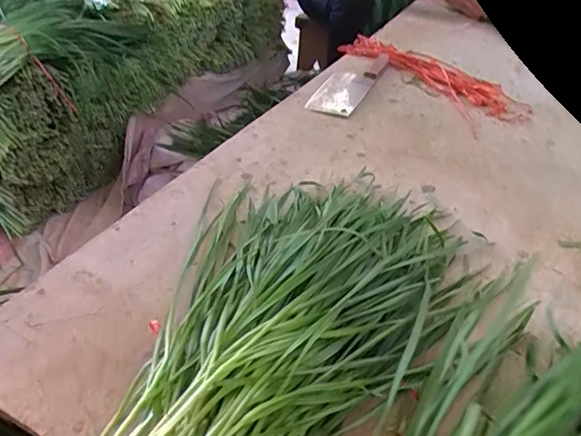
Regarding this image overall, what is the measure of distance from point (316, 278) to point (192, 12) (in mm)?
1070

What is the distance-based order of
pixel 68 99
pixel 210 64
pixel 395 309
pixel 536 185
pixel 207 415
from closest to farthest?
1. pixel 207 415
2. pixel 395 309
3. pixel 536 185
4. pixel 68 99
5. pixel 210 64

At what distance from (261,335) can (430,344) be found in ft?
0.62

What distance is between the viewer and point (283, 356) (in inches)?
15.67

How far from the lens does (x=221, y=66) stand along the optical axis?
4.998ft

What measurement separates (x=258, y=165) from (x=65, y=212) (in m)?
0.75

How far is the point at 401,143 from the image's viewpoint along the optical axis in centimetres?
82.7

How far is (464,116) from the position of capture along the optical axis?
913 millimetres

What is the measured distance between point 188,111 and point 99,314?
1.06 m

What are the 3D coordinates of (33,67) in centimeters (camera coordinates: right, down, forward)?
(-51.3, -29.9, 103.4)

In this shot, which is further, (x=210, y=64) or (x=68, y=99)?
(x=210, y=64)

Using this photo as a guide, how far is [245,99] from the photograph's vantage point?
164.7cm

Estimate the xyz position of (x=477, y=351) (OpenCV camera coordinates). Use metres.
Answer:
(0.182, 0.129, 0.504)

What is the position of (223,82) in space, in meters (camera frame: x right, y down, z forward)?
(-0.199, -0.405, 1.549)

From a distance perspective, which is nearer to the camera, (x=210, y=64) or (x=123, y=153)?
(x=123, y=153)

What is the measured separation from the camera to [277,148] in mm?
799

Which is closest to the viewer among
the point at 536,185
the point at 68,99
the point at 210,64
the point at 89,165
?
the point at 536,185

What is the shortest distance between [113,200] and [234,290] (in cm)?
88.9

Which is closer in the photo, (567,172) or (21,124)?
(567,172)

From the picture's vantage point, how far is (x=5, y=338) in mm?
497

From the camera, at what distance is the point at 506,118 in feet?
2.99

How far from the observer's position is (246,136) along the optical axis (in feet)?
2.69

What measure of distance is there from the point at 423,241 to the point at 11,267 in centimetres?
91.2
